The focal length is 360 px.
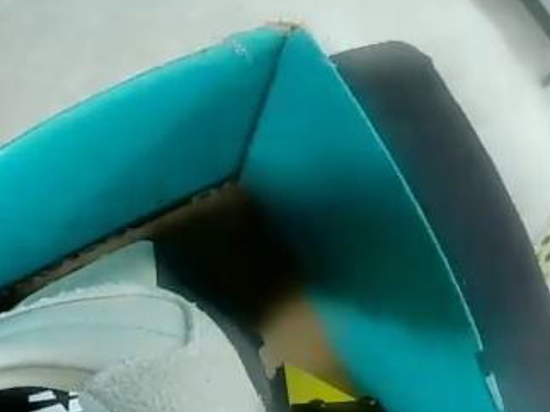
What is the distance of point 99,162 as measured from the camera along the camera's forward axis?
4.56 inches

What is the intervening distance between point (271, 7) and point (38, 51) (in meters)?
0.897

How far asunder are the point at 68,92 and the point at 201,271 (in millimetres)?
1107

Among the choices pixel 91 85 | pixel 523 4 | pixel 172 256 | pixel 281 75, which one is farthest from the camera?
pixel 523 4

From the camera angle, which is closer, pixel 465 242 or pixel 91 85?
pixel 465 242

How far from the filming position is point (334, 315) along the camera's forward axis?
0.206m

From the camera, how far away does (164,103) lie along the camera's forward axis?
104 millimetres

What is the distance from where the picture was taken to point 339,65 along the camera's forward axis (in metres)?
0.288

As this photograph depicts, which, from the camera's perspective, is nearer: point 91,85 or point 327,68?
point 327,68

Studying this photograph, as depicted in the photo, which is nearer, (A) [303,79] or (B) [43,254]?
(A) [303,79]

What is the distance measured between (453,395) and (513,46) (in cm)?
218.4

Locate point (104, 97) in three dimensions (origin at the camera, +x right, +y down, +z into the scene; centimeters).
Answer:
(-4.6, -3.0, 8.8)

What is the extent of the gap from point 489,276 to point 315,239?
206 mm

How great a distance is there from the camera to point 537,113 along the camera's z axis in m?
1.487

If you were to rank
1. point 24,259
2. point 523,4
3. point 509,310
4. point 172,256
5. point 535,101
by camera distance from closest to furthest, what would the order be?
point 24,259 < point 172,256 < point 509,310 < point 535,101 < point 523,4

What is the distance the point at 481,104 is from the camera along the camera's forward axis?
1381 mm

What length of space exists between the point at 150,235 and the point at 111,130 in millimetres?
128

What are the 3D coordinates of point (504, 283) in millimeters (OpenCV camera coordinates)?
(217, 68, 282)

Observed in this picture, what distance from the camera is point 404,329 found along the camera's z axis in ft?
0.443

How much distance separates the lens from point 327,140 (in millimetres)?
123

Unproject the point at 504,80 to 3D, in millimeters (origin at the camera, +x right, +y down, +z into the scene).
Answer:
(1160, -653, 1470)

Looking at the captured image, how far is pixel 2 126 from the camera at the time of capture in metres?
0.944

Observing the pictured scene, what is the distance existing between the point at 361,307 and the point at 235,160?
0.338 feet
